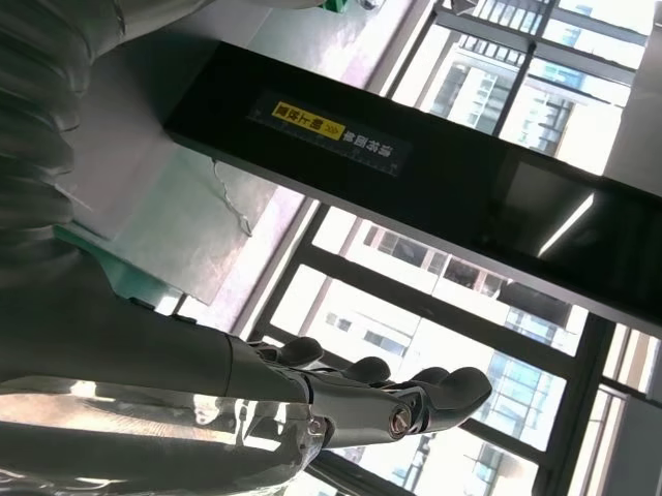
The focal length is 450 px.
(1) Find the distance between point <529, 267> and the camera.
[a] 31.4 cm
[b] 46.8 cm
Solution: [b]
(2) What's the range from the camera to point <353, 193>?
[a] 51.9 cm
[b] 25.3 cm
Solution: [a]
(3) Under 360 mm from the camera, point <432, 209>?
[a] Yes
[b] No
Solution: [b]
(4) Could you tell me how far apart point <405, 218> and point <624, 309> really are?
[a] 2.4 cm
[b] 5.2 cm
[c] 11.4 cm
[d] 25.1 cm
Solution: [d]
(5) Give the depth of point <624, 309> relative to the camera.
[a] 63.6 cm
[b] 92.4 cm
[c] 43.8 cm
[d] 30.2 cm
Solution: [c]
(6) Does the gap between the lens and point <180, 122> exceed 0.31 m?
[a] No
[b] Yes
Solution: [b]
